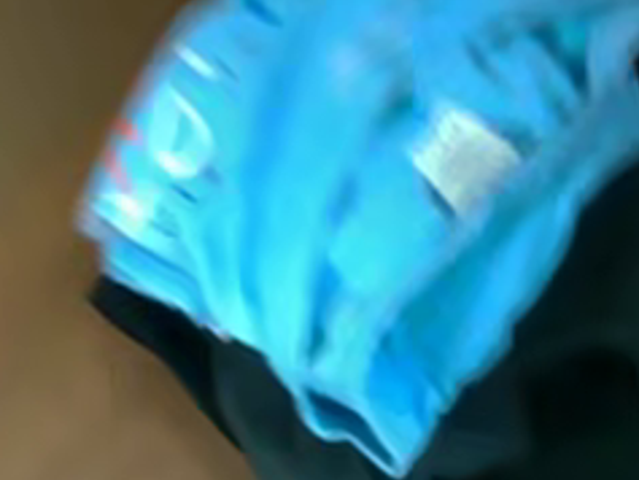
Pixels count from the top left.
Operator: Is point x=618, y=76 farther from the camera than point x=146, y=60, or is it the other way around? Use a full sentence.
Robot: Of point x=618, y=76 and point x=146, y=60, the more remote from the camera is point x=146, y=60.
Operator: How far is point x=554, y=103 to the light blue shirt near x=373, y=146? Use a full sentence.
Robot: Between point x=554, y=103 and the light blue shirt near x=373, y=146, the distance is 2.5 in.
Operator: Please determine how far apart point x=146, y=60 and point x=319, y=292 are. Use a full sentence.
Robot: The actual distance between point x=146, y=60 and point x=319, y=292 is close to 13.7 in.
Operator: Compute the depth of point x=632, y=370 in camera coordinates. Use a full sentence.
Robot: From the lens, point x=632, y=370 is about 14.4 in away.
